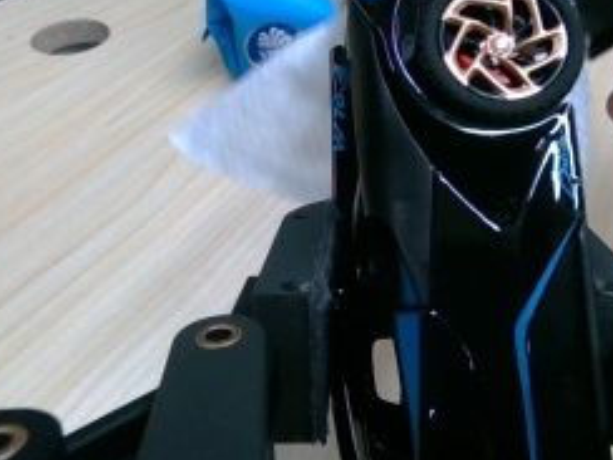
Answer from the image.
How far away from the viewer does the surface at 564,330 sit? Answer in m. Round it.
Looks like 0.07m.
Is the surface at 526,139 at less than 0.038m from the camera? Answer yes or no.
no
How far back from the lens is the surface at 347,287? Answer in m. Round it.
Estimated at 0.09m.
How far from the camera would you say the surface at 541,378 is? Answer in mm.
Looks like 68mm.
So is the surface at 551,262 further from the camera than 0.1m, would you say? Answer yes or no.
no
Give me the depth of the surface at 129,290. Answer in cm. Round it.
I'd say 24cm.
